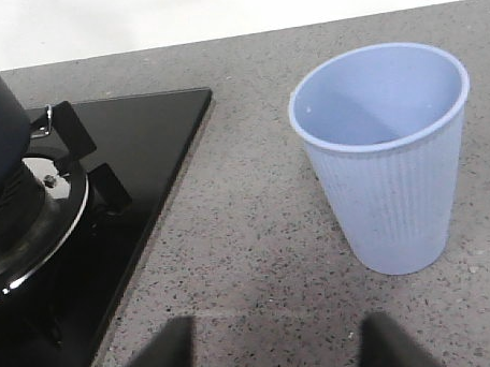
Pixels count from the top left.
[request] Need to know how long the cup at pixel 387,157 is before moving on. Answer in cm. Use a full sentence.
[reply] At full length, the cup at pixel 387,157 measures close to 12.0 cm.
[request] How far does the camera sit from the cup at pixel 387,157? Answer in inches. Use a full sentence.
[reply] From the viewpoint of this photo, the cup at pixel 387,157 is 8.6 in away.
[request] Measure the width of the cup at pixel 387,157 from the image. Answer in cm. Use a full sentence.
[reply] Side to side, the width of the cup at pixel 387,157 is about 7.3 cm.
